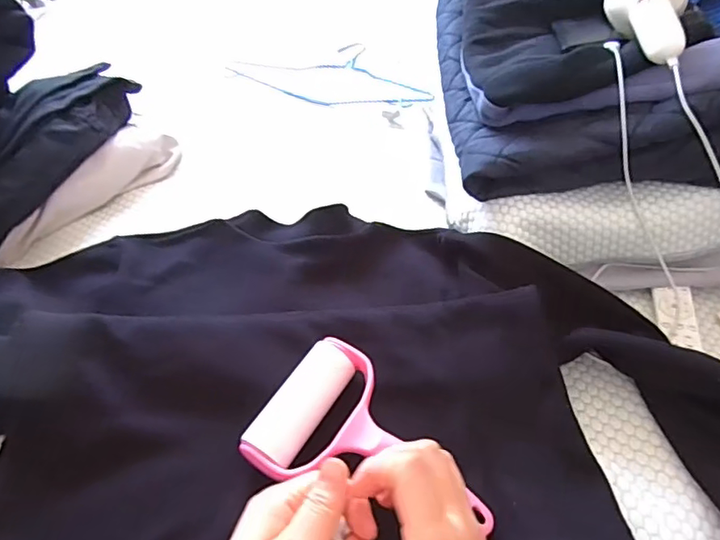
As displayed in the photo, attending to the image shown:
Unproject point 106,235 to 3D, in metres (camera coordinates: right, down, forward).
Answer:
(-0.302, -0.042, 0.671)

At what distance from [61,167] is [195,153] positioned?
190 millimetres

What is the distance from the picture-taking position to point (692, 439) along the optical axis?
1.458 ft

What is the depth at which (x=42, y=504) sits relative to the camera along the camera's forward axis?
419mm

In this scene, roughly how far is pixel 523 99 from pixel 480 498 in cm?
39.7

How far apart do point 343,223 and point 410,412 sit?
25.5cm

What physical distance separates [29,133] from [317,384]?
46.0cm

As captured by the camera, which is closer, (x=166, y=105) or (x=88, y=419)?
(x=88, y=419)

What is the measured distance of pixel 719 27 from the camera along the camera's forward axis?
0.664m

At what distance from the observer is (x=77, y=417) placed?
0.455m

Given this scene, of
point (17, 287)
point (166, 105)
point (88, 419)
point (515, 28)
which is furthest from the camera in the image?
point (166, 105)

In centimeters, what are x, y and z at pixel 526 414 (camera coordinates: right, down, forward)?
(13.9, 11.9, 45.8)

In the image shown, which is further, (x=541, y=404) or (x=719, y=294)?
(x=719, y=294)

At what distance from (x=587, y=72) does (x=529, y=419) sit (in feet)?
1.154

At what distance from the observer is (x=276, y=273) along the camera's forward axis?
0.617m

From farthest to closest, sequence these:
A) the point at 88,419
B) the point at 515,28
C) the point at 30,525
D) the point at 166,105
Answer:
the point at 166,105 > the point at 515,28 > the point at 88,419 > the point at 30,525

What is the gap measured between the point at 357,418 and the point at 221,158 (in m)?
0.496

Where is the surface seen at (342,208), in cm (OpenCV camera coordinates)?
(-2.0, -7.3, 64.7)

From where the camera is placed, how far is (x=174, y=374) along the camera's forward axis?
487 mm

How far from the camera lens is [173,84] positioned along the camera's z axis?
35.23 inches

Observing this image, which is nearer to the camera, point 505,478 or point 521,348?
point 505,478

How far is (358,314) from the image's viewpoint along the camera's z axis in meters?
0.535

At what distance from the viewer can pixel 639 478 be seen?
445 mm
